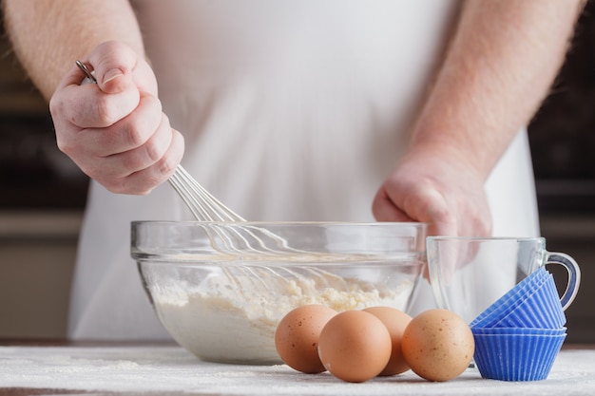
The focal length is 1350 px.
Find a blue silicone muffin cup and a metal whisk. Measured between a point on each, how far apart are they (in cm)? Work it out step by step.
Blue silicone muffin cup: pixel (516, 355), depth ≈ 86.8 cm
Metal whisk: pixel (239, 234), depth ≈ 95.0 cm
Offset across the image ≈ 19.6 cm
Depth offset = 95.0 - 86.8 = 8.2 cm
Total distance = sqrt(offset across the image^2 + depth offset^2) = sqrt(19.6^2 + 8.2^2) = 21.2 cm
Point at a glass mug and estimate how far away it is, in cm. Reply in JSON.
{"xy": [489, 271], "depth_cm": 92.7}
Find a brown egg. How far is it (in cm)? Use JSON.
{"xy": [438, 345], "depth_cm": 84.3}
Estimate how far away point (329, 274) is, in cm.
97.8
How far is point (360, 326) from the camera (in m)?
0.843
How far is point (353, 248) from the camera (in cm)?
96.8
